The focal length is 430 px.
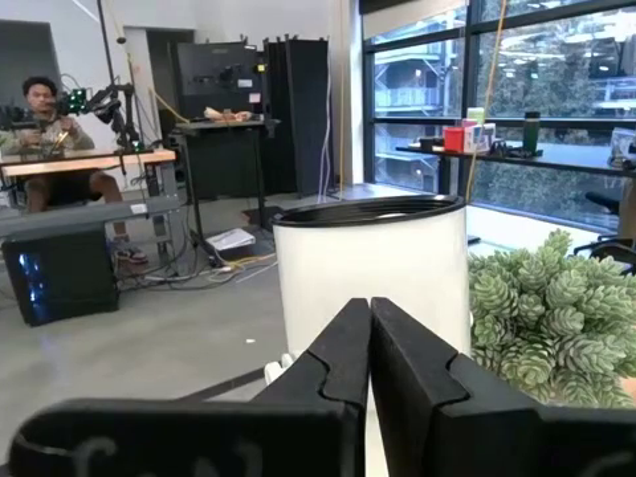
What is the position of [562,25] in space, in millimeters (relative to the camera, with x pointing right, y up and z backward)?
(1704, 1481, -2929)

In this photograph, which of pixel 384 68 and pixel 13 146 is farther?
pixel 384 68

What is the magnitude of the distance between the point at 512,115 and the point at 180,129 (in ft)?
8.26

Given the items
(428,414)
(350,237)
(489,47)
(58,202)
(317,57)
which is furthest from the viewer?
(317,57)

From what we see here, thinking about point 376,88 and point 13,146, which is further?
point 376,88

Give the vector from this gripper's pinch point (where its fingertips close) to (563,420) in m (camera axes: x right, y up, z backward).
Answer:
(0.007, 0.005, 0.075)

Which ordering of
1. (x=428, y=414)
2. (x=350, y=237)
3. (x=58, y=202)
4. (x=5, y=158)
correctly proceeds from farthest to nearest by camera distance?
1. (x=58, y=202)
2. (x=5, y=158)
3. (x=350, y=237)
4. (x=428, y=414)

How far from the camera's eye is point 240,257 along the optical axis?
2.88 meters

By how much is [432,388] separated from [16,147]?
2.47 m

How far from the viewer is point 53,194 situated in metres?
2.30

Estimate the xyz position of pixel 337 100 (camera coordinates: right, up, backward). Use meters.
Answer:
(0.196, 1.386, -4.309)

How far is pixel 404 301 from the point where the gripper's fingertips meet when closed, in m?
0.10

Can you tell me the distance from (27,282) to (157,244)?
37.97 inches

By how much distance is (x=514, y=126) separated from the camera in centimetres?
336.5

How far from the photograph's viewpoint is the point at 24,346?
1.94 meters

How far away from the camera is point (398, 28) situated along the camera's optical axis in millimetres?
3786

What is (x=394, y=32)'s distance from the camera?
3952 millimetres

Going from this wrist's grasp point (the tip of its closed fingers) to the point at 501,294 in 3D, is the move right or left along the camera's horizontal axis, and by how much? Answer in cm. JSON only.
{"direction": "right", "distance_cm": 10.9}

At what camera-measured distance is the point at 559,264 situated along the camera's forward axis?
0.29 metres

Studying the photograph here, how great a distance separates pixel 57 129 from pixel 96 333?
1.05 meters

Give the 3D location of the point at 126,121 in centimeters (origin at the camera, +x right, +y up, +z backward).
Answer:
(-102.2, 62.7, -231.9)

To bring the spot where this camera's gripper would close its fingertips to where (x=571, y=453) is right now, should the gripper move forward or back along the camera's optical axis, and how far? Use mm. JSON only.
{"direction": "back", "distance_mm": 74}

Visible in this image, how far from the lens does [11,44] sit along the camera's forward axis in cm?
346.2

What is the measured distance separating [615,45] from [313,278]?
3.42m

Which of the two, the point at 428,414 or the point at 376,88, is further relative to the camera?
the point at 376,88

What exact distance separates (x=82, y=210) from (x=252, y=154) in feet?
3.95

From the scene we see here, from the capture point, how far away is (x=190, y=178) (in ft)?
9.26
